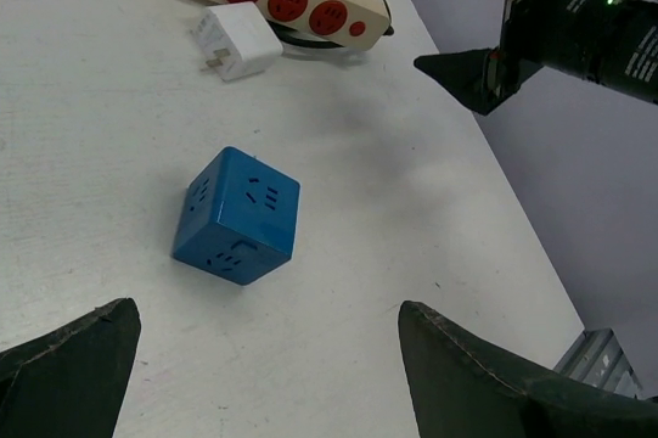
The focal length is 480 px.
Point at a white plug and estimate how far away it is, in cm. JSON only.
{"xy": [240, 45], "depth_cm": 38.1}
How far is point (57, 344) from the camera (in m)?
0.102
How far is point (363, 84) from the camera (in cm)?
53.2
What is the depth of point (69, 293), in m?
0.269
